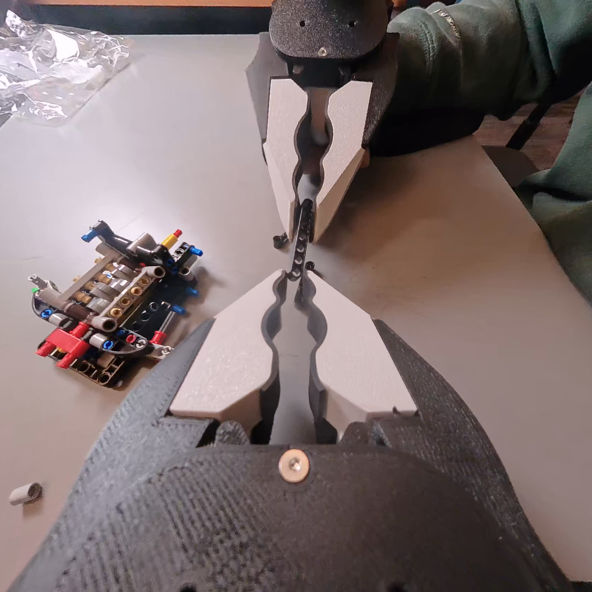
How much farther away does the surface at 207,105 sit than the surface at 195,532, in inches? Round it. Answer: 11 inches.
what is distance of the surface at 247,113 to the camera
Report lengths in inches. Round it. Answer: 13 inches.
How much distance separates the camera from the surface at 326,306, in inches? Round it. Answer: 4 inches.
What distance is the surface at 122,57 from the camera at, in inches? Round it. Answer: 15 inches.
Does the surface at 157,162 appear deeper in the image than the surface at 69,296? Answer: Yes.
